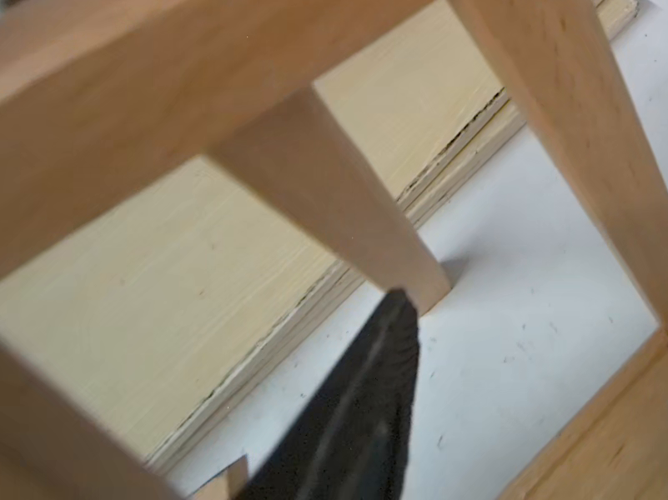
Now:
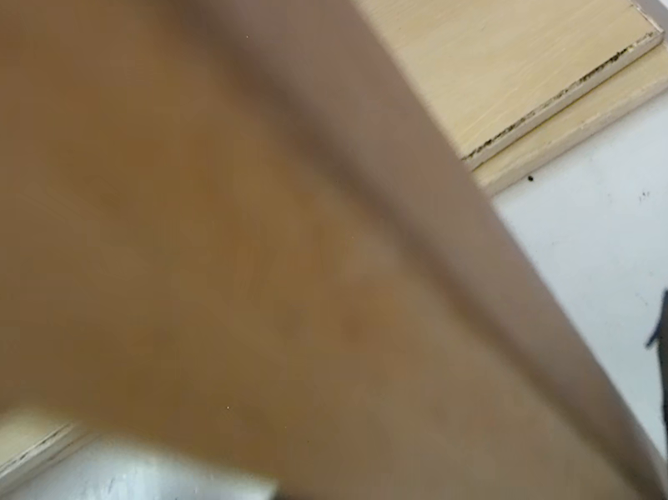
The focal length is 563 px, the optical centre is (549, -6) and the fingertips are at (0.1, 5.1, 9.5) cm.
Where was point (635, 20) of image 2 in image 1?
out of view
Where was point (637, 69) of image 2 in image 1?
[601, 11]
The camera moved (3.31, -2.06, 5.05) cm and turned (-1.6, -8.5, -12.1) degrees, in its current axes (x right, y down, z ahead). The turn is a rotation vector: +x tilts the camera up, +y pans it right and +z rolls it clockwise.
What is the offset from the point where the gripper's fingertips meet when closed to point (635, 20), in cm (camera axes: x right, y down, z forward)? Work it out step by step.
Match in image 1: out of view, so can't triangulate
Estimated depth ≈ 27.8 cm
Right of the camera = (x − centre x) × depth / focal length = (635 − 549) × 27.8 / 563 = 4.2 cm
Down from the camera = (y − centre y) × depth / focal length = (20 − (-6)) × 27.8 / 563 = 1.3 cm
From the fingertips = (right, down, depth) − fingertips = (4.2, 1.3, 27.8) − (0.1, 5.1, 9.5) = (4.1, -3.8, 18.3) cm
Between the fingers? no
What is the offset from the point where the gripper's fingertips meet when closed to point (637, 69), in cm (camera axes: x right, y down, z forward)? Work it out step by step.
Match in image 1: (601, 11)
Lens distortion: small, but non-square pixels can throw off triangulation
Estimated depth ≈ 26.7 cm
Right of the camera ≈ 4.2 cm
Down from the camera ≈ 3.3 cm
From the fingertips = (right, down, depth) − fingertips = (4.2, 3.3, 26.7) − (0.1, 5.1, 9.5) = (4.1, -1.8, 17.2) cm
Between the fingers? no
